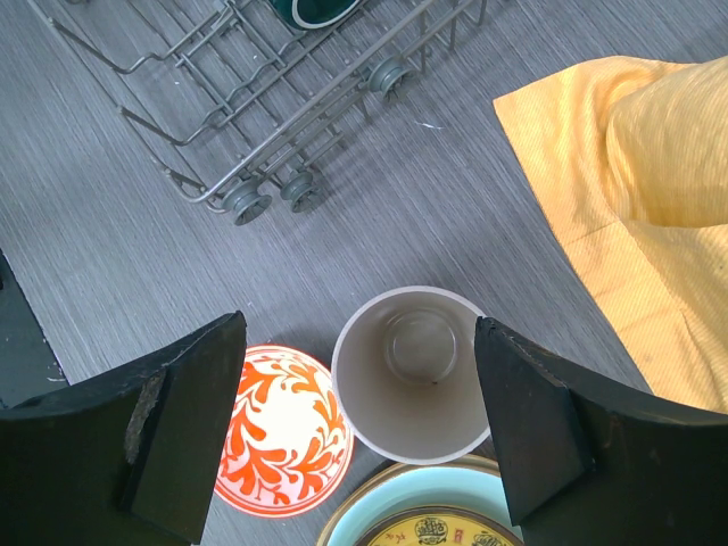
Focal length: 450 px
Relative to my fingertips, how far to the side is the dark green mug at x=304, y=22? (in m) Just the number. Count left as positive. 0.044
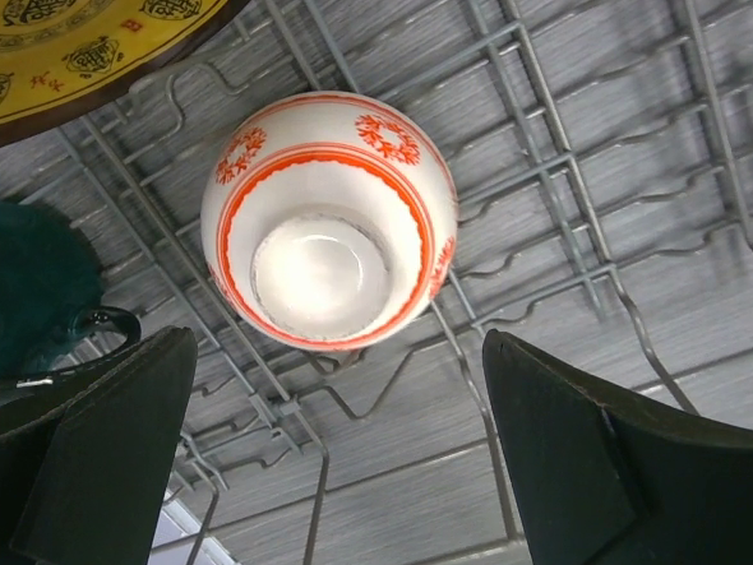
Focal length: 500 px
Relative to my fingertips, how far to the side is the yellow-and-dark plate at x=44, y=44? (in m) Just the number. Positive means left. 0.101
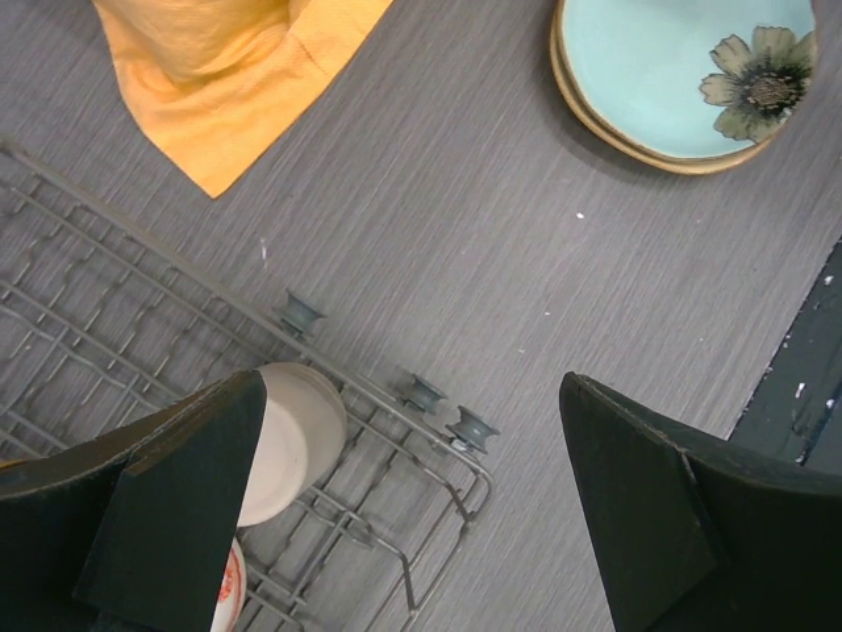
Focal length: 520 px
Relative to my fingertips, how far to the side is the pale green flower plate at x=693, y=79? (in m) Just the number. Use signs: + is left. -0.214
